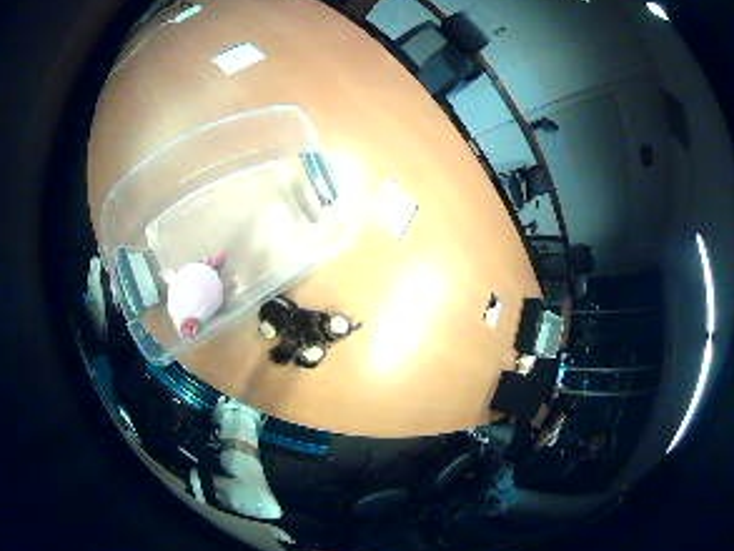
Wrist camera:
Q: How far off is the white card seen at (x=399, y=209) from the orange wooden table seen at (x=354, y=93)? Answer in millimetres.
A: 463
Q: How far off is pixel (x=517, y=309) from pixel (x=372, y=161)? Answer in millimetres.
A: 1323
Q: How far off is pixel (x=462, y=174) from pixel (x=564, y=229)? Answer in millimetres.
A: 2998
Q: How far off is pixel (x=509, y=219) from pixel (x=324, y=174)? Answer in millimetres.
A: 1266
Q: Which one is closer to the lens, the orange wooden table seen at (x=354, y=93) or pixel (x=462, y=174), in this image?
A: orange wooden table seen at (x=354, y=93)
